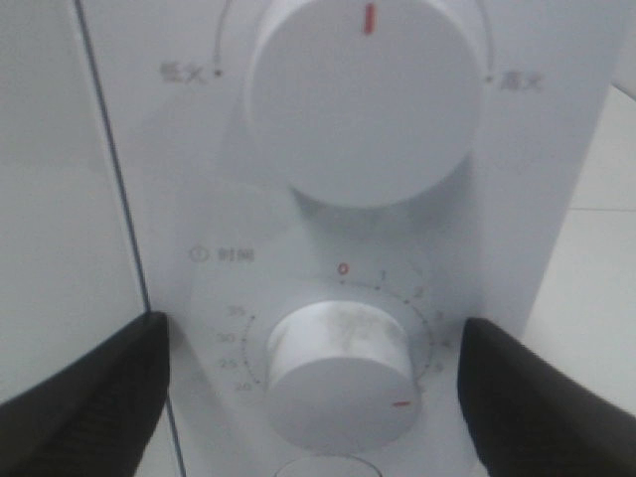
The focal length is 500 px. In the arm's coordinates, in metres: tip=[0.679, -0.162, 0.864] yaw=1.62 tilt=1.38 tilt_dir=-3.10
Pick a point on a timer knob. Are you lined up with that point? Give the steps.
Timer knob: at (343, 395)
Going straight down, the gripper lands at: (319, 349)
Offset right in the picture: about 0.004 m
Offset up in the picture: about -0.012 m
Picture right, in the arm's axes = (cos(yaw), sin(yaw)) = (cos(1.62), sin(1.62)) = (-0.049, 0.999)
Picture up, in the arm's axes = (-sin(yaw), cos(yaw)) = (-0.999, -0.049)
Move = offset right * picture right + offset up * picture up = 0.004 * (-0.049, 0.999) + (-0.012) * (-0.999, -0.049) = (0.012, 0.005) m
New position = tip + move = (0.679, -0.162) + (0.012, 0.005) = (0.691, -0.157) m
Length of the move = sqrt(0.012^2 + 0.005^2) = 0.013 m
Lined up (within 0.02 m)? 0.013 < 0.02, so yes
